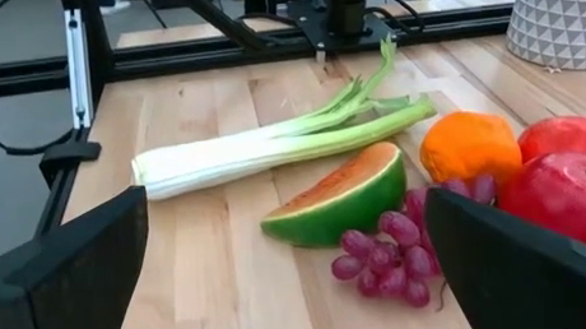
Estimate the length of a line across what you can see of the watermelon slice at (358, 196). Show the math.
True size ≈ 11.1 cm
Edges: (290, 243), (403, 167)
Size in the image = √((403 − 290)² + (243 − 167)²) = 136 px
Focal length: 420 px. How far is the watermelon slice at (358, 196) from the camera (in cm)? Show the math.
Depth = focal length × true size ÷ size in the image = 420 × 11.1 ÷ 136 = 34.3 cm
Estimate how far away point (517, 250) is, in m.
0.07
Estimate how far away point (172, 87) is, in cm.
55.3
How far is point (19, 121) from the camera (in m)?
2.04
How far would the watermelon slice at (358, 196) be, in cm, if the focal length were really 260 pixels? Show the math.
Depth = focal length × true size ÷ size in the image = 260 × 11.1 ÷ 136 = 21.2 cm
